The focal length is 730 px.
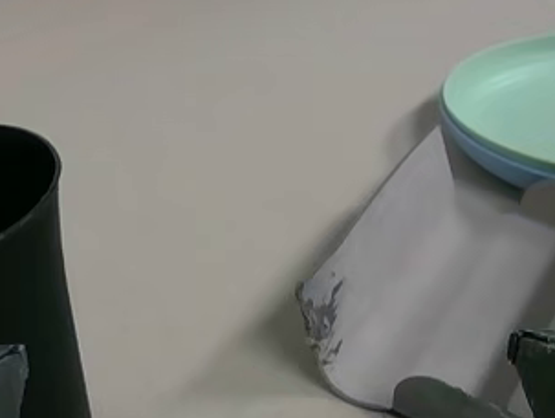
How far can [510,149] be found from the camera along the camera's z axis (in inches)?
14.57

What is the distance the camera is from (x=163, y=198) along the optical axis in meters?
0.382

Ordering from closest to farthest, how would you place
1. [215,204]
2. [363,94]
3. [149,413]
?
[149,413], [215,204], [363,94]

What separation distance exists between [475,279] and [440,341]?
0.138 feet

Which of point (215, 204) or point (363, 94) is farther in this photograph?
point (363, 94)

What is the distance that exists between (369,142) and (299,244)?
0.109m

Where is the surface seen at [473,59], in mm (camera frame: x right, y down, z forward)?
(116, -89, 459)

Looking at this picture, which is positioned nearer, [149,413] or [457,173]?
[149,413]

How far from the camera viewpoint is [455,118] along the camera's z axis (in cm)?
40.2

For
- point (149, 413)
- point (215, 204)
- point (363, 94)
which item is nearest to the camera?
point (149, 413)

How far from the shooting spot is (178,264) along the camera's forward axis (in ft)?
1.088

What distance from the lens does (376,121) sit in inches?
17.76

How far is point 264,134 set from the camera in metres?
0.440

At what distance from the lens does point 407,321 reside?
295 millimetres

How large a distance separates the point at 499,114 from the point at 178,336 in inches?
9.81

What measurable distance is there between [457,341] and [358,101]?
0.744 feet

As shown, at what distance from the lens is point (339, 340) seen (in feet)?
0.903

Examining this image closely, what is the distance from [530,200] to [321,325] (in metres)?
0.138

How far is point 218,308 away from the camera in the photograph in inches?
12.04

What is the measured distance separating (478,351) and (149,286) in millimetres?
140

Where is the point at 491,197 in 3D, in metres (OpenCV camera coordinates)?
(0.104, -0.005, 0.369)

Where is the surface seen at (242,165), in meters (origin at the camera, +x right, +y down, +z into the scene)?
(-0.020, -0.024, 0.410)
